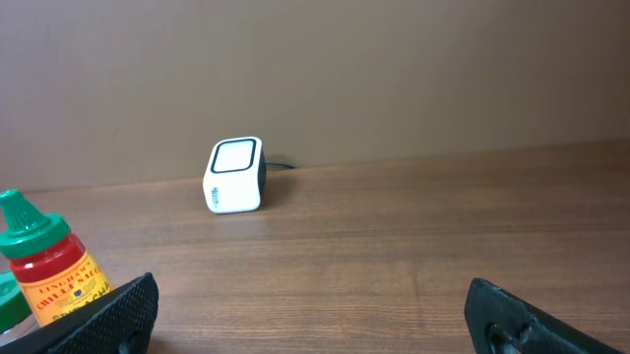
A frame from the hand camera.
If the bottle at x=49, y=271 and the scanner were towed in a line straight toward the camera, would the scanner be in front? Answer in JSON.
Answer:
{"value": "no"}
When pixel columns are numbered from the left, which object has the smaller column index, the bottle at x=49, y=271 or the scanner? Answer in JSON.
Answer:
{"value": "the bottle"}
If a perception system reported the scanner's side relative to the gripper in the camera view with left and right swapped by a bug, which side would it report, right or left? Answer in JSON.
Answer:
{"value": "right"}
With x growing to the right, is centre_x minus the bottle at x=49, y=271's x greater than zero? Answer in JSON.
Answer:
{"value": "yes"}
